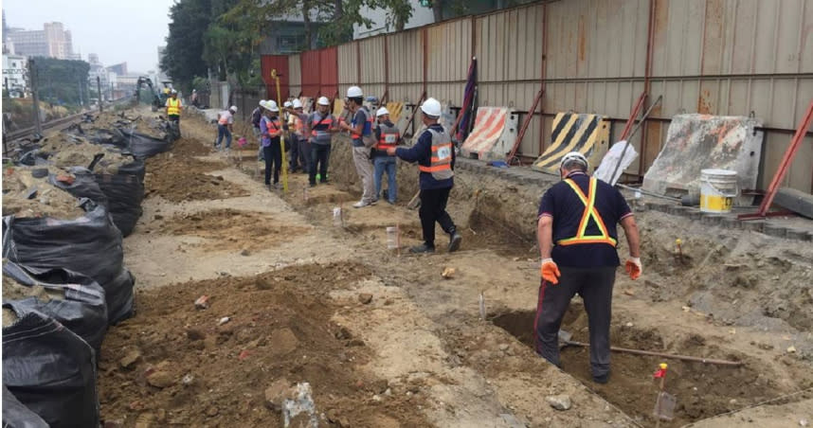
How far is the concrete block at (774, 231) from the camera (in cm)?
547.7
